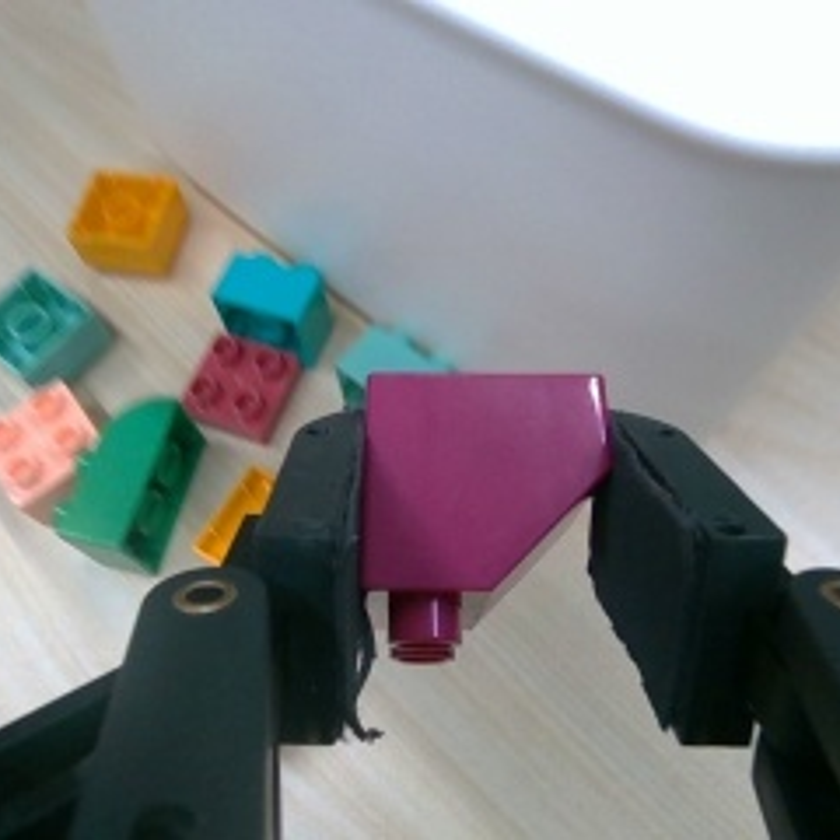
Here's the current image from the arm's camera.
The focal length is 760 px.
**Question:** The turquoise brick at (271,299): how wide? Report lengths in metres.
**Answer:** I'd put it at 0.039 metres.

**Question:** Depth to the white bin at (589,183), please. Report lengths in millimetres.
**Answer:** That's 132 millimetres.

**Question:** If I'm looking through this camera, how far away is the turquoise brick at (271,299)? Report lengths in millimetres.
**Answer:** I'd say 242 millimetres.

